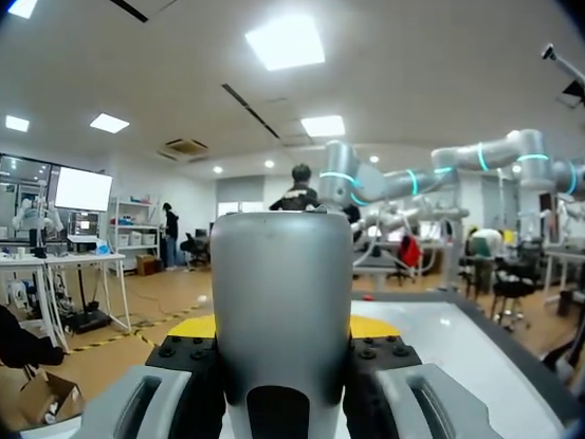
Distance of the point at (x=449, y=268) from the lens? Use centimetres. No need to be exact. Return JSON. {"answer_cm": 188}
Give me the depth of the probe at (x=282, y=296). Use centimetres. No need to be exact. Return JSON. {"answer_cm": 6}
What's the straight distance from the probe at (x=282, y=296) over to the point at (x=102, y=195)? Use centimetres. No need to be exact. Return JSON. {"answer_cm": 235}
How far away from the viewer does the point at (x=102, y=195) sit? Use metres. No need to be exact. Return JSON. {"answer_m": 1.55}
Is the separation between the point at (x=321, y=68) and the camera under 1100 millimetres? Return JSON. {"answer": false}
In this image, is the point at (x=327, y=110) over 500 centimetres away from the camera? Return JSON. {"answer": false}
